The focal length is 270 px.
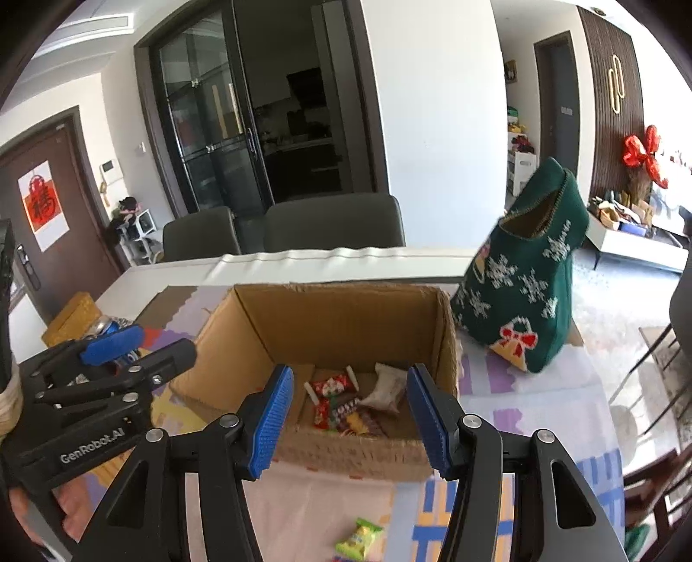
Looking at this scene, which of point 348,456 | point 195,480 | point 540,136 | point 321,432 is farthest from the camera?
point 540,136

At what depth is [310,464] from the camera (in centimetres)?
23.1

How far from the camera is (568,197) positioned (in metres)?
0.207

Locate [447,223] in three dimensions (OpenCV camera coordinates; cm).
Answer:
(51.4, -39.0, 129.9)

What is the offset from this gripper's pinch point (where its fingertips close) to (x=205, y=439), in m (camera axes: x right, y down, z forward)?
(-0.045, 0.007, -0.065)

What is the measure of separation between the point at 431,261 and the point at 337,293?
0.351 meters

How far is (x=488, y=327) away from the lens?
304 millimetres

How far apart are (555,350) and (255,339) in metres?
0.399

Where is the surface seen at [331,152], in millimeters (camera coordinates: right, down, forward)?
(-234, -1794, 2947)

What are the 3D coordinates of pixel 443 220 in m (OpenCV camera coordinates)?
(0.490, -0.403, 1.292)

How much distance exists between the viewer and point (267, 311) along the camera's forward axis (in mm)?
304

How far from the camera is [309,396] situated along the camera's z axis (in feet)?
1.080

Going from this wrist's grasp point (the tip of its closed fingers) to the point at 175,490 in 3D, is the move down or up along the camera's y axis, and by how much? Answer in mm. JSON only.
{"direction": "down", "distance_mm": 21}

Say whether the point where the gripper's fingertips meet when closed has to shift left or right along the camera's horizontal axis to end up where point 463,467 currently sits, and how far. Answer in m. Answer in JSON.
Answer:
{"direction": "right", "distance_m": 0.032}

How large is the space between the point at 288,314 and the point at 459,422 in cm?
24.8

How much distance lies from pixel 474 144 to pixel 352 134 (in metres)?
0.656

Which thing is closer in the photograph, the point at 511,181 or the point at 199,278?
the point at 199,278

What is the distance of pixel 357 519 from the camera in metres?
0.196

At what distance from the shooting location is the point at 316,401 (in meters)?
0.316

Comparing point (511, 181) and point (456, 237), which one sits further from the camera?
point (511, 181)

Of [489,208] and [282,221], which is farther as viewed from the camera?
[489,208]

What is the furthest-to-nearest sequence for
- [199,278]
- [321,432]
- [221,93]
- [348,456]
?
[221,93] > [199,278] > [348,456] > [321,432]

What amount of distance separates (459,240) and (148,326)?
1423 millimetres

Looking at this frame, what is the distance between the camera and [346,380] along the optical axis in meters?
0.324

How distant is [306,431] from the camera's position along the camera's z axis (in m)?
0.149

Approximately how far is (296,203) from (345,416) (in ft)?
1.820

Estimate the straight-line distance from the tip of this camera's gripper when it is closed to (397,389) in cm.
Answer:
17.9
